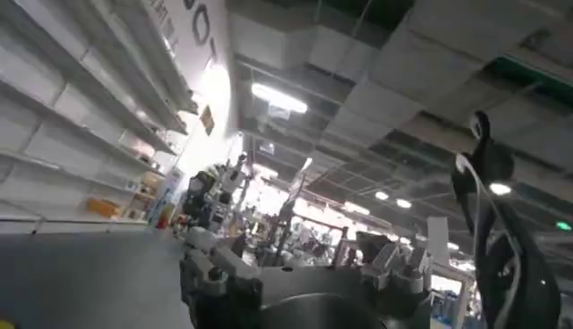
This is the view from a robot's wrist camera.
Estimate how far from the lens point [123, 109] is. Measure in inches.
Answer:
It's roughly 96.2 inches from the lens.
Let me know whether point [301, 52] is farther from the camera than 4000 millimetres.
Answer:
yes
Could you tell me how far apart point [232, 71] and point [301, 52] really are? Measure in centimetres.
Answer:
Approximately 174.1 centimetres.
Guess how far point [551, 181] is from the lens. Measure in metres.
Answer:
Roughly 5.234 metres.
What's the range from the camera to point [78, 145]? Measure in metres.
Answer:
Close to 2.325 metres.
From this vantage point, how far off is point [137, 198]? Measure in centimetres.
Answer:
Approximately 361.8 centimetres.
